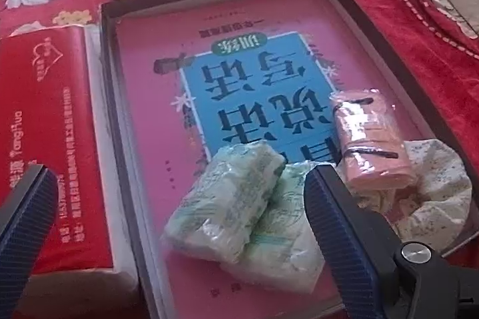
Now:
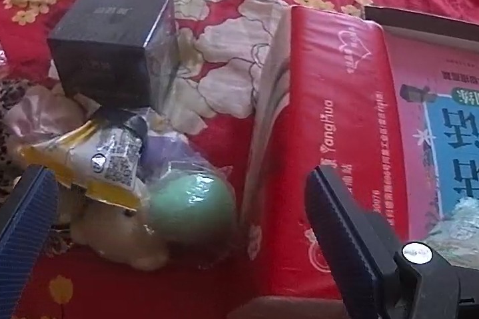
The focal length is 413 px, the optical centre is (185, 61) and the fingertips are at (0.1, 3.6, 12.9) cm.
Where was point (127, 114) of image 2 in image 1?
out of view
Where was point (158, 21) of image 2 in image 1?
out of view
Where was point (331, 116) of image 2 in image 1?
[20, 124]
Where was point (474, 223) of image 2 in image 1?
[215, 171]
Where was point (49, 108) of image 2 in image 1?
out of view
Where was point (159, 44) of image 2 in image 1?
out of view
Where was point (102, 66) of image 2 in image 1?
out of view
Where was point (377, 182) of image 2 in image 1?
[62, 168]
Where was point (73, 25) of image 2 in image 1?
out of view
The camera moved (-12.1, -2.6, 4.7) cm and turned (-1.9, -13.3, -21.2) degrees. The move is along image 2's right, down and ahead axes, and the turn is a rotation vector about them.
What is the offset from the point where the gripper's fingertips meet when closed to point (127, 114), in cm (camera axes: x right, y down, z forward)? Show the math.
Match in image 1: out of view, so can't triangulate
Estimated depth ≈ 25.8 cm
Right of the camera = (x − centre x) × depth / focal length = (127 − 185) × 25.8 / 413 = -3.6 cm
Down from the camera = (y − centre y) × depth / focal length = (114 − 61) × 25.8 / 413 = 3.3 cm
From the fingertips = (right, down, depth) − fingertips = (-3.6, 3.3, 25.8) − (0.1, 3.6, 12.9) = (-3.7, -0.3, 12.9) cm
Between the fingers? no
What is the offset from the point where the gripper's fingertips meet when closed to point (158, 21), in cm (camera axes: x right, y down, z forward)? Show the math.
Match in image 1: out of view, so can't triangulate
Estimated depth ≈ 28.7 cm
Right of the camera = (x − centre x) × depth / focal length = (158 − 185) × 28.7 / 413 = -1.9 cm
Down from the camera = (y − centre y) × depth / focal length = (21 − 61) × 28.7 / 413 = -2.8 cm
From the fingertips = (right, down, depth) − fingertips = (-1.9, -2.8, 28.7) − (0.1, 3.6, 12.9) = (-2.0, -6.4, 15.8) cm
Between the fingers? no
